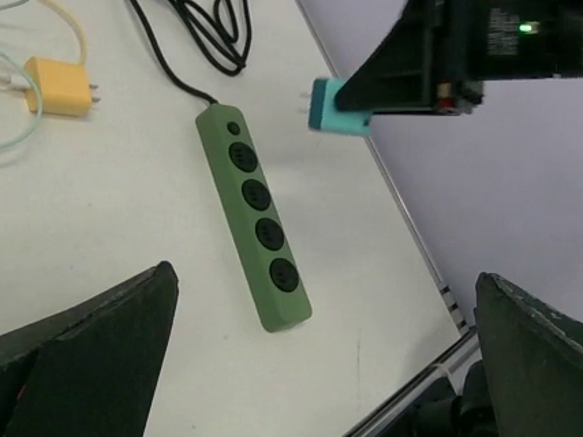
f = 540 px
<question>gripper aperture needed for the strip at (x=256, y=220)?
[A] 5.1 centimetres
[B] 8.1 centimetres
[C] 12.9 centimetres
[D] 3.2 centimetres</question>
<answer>[A] 5.1 centimetres</answer>
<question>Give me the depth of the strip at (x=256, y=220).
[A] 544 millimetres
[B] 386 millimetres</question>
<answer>[A] 544 millimetres</answer>
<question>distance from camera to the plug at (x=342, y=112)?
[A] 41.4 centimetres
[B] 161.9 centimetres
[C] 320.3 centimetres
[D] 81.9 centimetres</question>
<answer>[A] 41.4 centimetres</answer>
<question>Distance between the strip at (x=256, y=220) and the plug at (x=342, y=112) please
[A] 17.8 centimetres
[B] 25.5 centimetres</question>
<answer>[A] 17.8 centimetres</answer>
